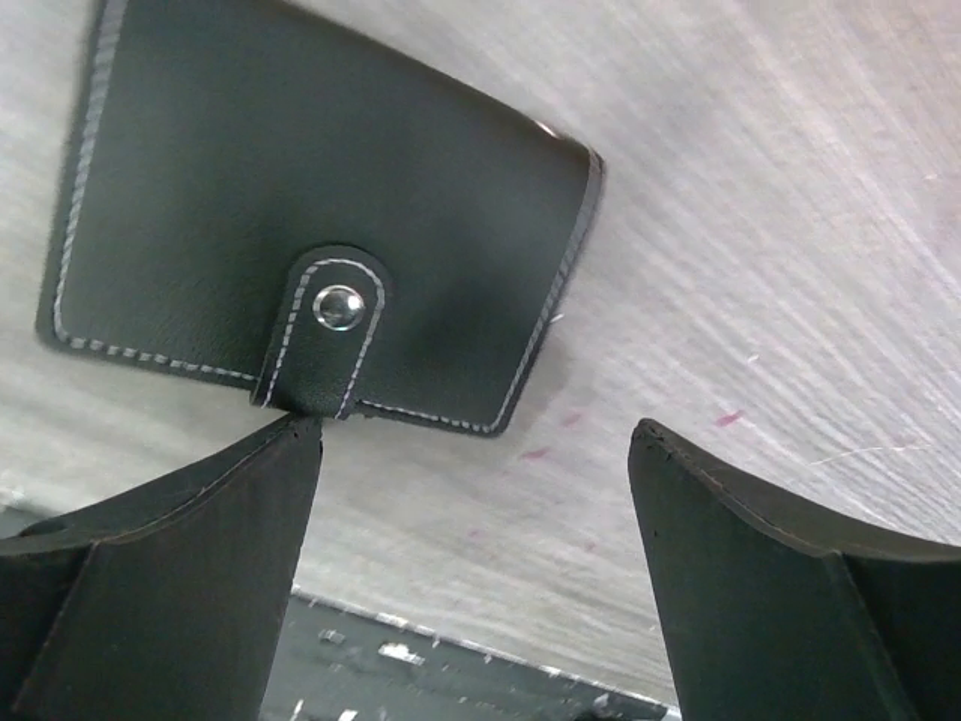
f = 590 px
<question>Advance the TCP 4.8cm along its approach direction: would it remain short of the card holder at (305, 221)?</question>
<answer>No.</answer>
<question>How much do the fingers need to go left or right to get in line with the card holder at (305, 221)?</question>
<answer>Left 3.5cm.</answer>
